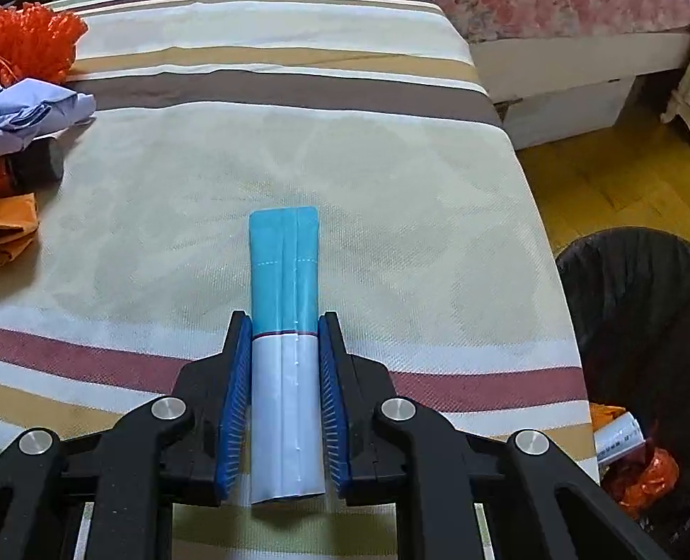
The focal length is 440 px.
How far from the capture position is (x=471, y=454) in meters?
0.077

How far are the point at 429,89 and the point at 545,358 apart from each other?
14.6 cm

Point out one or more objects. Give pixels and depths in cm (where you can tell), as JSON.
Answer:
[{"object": "flat blue-and-white packet", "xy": [285, 301], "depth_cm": 12.2}, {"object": "white roll", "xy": [621, 435]}, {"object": "striped bedspread", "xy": [214, 131], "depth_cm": 17.5}]

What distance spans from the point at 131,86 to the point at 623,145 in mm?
1537

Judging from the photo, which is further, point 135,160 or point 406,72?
point 406,72

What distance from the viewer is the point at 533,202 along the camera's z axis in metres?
0.172

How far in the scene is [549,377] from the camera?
13.1 cm

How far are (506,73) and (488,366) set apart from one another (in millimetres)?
854

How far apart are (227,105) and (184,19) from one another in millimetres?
116

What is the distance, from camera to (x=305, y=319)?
12.0cm

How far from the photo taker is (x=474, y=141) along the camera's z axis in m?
0.188

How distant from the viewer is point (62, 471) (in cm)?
6.2

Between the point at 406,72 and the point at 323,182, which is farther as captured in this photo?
the point at 406,72

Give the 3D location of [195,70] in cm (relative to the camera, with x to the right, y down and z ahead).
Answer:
(-7.7, -10.9, 20.0)

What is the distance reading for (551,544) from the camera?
2.04 inches

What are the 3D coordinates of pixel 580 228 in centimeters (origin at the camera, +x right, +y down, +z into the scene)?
(61.6, -11.3, 101.2)

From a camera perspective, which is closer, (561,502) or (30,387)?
(561,502)

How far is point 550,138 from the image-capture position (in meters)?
1.151
